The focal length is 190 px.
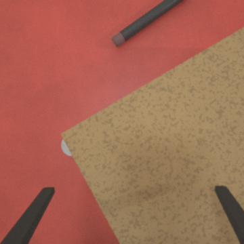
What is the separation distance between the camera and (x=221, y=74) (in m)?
0.125

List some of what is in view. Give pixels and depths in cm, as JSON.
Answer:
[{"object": "marker", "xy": [144, 22], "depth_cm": 18.9}, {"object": "box", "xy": [230, 137], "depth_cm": 12.0}]

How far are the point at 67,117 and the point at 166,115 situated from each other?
0.365 ft

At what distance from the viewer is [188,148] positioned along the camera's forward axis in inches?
4.82

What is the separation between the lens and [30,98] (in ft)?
0.674

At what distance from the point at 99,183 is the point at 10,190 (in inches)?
4.73

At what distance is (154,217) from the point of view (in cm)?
12.0

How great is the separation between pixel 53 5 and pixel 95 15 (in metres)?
0.048

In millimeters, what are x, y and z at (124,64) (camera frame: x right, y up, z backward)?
(4, 59, -197)

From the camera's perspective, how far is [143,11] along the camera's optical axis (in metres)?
0.201

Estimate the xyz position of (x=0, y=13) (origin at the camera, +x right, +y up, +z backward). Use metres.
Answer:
(-0.131, 0.118, -0.220)

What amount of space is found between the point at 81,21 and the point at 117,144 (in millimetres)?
152

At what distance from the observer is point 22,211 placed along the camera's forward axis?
0.194m

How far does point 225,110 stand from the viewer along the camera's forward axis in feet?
0.400

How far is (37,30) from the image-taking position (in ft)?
0.699

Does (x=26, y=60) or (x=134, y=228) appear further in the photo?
(x=26, y=60)
